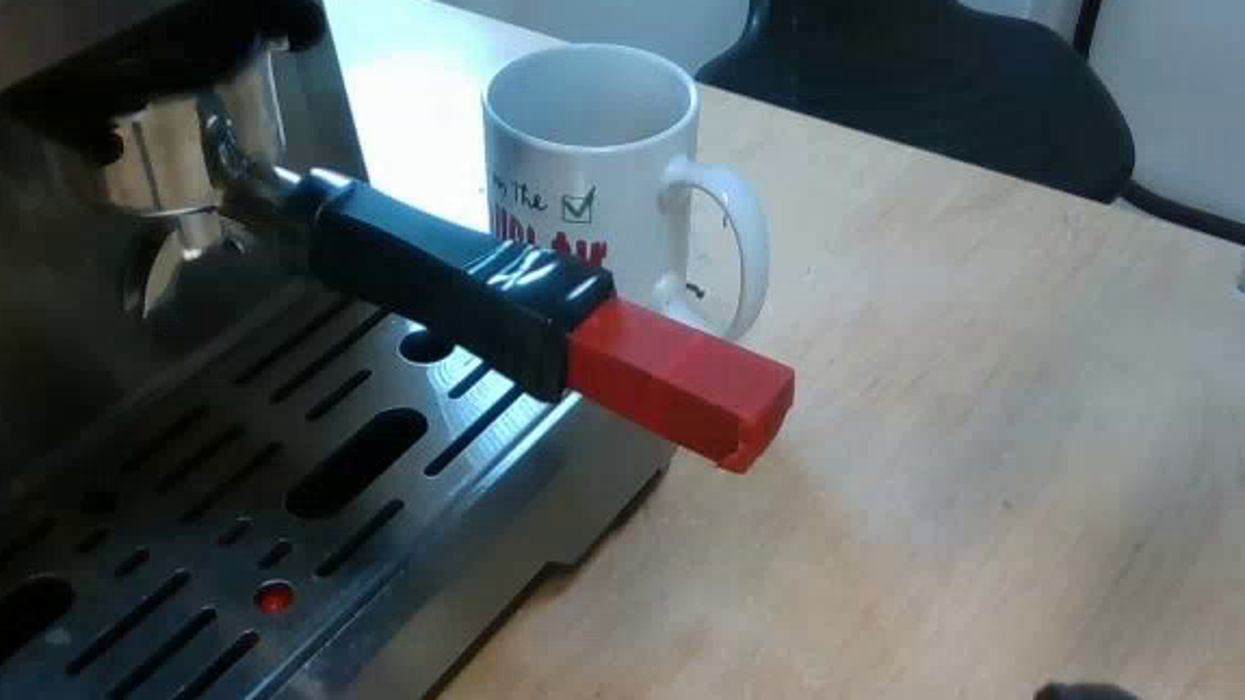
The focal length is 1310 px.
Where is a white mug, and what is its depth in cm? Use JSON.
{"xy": [592, 126], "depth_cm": 53.1}
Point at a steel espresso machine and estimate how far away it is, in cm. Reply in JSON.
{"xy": [234, 432], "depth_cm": 41.1}
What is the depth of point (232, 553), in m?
0.37
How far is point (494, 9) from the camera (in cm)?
158.4
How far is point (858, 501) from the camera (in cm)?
47.3
